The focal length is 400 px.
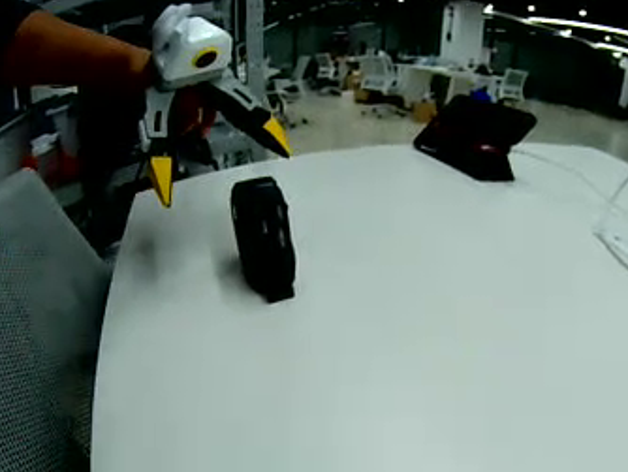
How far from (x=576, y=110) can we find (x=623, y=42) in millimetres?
1450

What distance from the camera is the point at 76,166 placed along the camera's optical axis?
3.670 feet

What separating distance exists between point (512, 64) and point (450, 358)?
5972 millimetres

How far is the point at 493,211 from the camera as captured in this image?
48.3cm

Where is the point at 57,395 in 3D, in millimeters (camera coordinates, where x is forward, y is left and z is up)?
(252, 212, -109)

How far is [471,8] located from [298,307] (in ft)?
19.543

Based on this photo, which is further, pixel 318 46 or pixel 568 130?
pixel 318 46

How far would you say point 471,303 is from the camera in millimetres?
316

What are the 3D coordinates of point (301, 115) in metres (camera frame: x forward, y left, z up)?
(4.363, 0.177, 1.357)

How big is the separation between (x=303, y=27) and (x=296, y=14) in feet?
0.872

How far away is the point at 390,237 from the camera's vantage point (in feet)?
1.399

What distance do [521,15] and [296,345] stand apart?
6.215 metres

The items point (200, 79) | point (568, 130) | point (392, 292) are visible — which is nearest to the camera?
point (392, 292)

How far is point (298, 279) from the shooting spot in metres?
0.365

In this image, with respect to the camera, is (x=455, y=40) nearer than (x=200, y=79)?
No

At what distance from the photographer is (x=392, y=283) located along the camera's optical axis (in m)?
0.350

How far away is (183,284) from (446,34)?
5.834 meters

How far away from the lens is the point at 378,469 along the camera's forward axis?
0.190 m

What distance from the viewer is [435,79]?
4.128 meters

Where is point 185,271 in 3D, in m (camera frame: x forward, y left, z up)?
(0.399, 0.134, -0.032)

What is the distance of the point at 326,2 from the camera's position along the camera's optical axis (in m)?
5.405

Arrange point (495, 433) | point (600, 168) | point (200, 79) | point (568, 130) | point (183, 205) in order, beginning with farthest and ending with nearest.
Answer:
point (568, 130) > point (600, 168) > point (183, 205) > point (200, 79) > point (495, 433)

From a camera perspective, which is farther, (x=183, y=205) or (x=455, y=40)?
(x=455, y=40)
